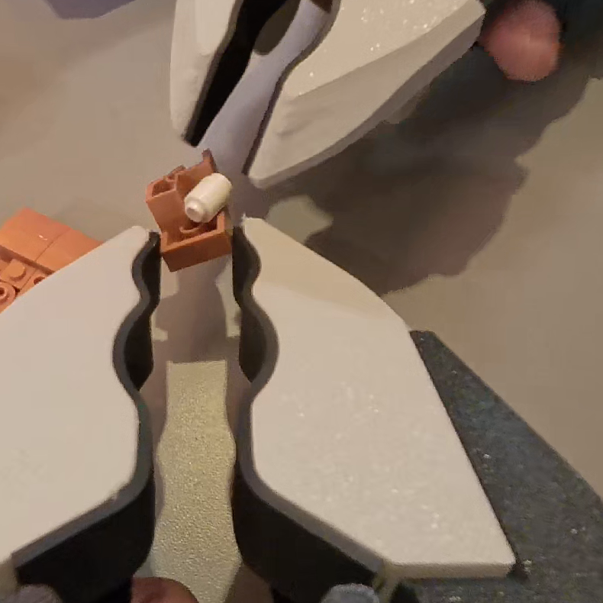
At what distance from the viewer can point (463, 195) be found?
207 millimetres

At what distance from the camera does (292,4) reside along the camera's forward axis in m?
0.173

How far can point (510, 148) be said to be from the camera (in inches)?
8.56

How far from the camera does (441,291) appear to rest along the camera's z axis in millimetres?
190

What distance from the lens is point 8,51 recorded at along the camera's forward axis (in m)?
0.214

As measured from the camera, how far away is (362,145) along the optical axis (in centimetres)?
21.1

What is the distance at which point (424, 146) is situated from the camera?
21.4 centimetres
